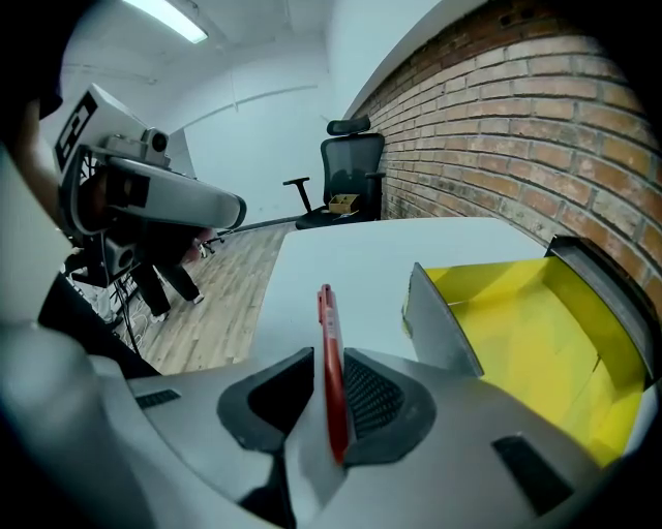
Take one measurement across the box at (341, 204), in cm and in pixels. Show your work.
True span ≈ 21.1 cm
Edge pixels: (329, 204), (357, 204)
Apparent span = 357 − 329 = 28 px
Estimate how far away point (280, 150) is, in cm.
193.1
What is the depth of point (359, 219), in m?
0.980
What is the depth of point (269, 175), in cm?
213.0
